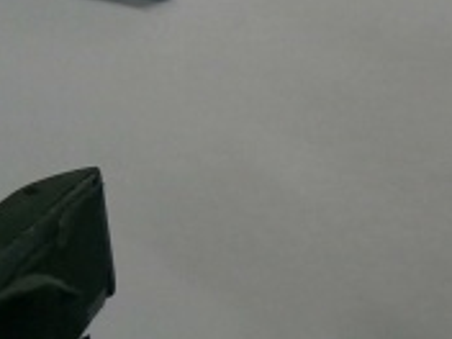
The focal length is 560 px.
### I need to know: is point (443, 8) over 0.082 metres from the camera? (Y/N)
Y.

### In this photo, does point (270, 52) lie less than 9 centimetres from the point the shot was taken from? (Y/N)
N.

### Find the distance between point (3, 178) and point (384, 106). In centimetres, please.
13.5

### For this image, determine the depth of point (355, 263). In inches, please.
6.5

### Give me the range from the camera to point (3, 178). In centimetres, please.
21.1

